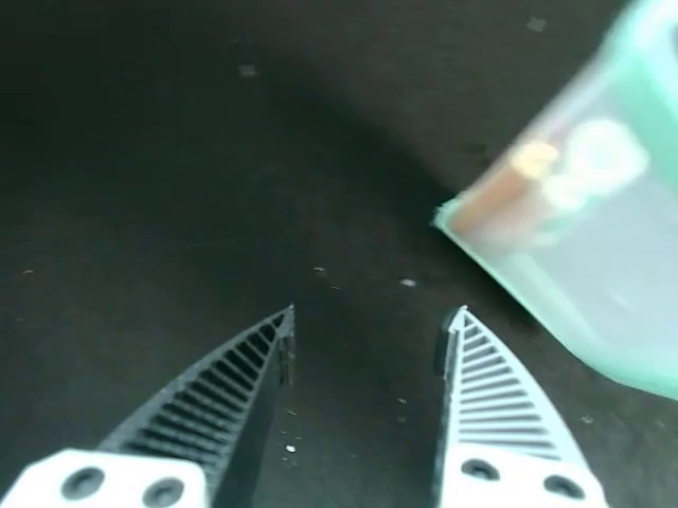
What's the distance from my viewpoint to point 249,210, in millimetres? 276
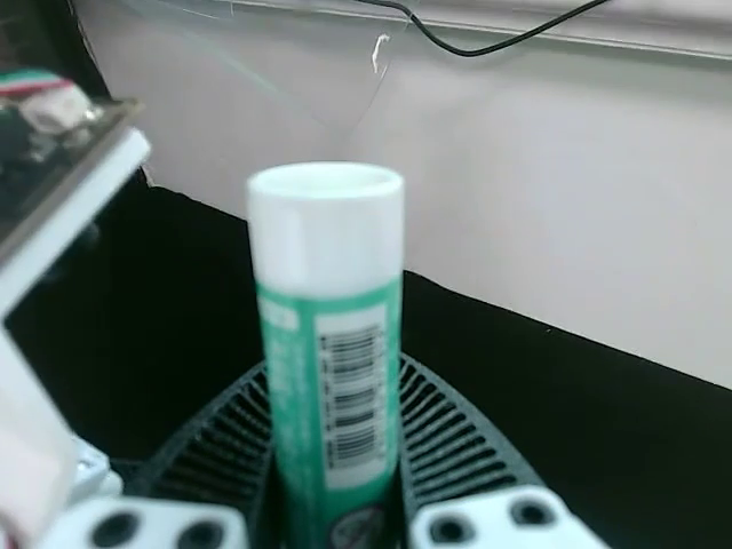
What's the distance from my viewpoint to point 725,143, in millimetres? 300
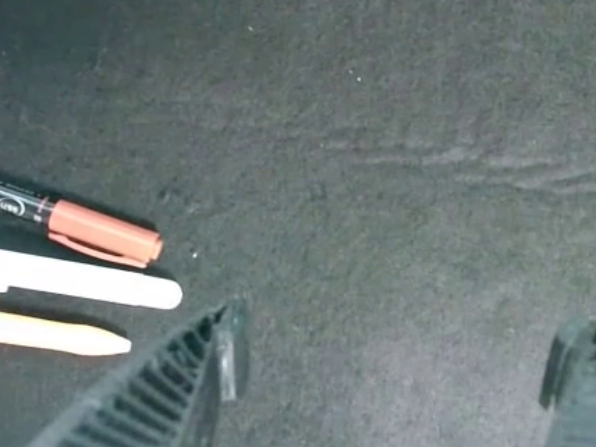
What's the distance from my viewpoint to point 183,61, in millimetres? 241
